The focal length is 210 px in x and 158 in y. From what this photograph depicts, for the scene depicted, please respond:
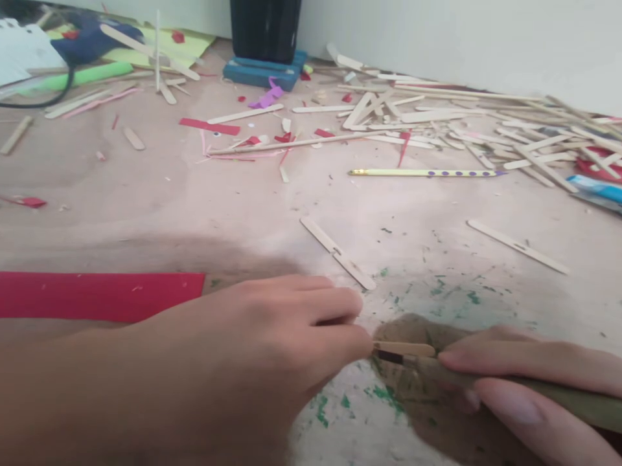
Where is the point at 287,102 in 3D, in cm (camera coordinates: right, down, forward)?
(-3.0, -20.7, 24.6)

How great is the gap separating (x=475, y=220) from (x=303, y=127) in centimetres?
21.4

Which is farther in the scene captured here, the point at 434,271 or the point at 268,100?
the point at 268,100

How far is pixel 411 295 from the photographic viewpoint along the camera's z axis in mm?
171

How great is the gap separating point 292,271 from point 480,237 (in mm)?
173

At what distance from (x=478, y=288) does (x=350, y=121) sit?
249 mm

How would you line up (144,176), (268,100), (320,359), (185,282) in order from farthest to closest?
(268,100)
(144,176)
(185,282)
(320,359)

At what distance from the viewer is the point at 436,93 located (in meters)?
0.291

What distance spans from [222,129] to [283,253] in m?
0.188

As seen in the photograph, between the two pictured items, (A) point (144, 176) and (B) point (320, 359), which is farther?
(A) point (144, 176)

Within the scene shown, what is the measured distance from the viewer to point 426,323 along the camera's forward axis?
16.3cm

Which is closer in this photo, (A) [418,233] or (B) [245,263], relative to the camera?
(B) [245,263]

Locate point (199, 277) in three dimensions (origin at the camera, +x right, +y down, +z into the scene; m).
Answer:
(-0.083, 0.043, 0.146)

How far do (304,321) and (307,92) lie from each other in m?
0.330

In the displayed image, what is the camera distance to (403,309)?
0.165m

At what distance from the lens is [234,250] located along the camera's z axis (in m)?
0.161

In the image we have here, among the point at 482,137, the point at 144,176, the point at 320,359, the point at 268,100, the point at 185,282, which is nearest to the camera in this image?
the point at 320,359

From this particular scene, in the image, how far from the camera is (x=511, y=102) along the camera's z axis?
0.312 meters

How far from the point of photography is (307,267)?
16.5 centimetres

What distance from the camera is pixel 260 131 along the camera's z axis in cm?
22.0

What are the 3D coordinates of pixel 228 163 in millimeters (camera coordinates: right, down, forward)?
(-82, -89, 195)

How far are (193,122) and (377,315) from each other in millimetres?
297

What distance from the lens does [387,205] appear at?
0.205 meters
